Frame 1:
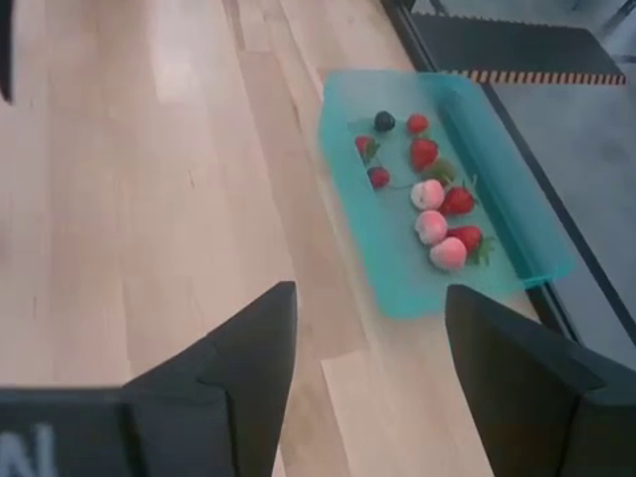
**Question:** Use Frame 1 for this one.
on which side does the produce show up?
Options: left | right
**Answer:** right

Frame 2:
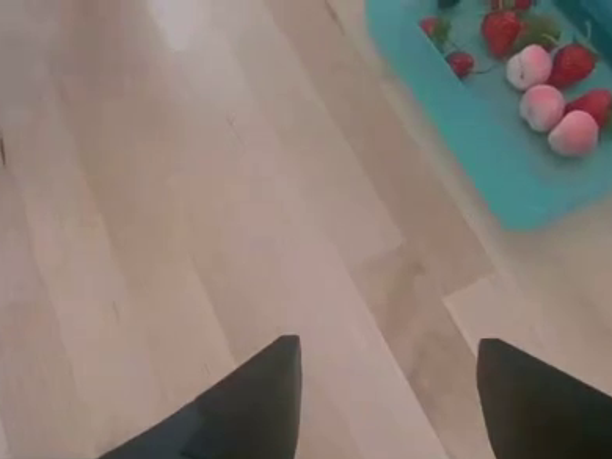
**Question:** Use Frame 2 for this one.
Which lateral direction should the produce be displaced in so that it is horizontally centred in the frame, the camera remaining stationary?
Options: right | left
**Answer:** left

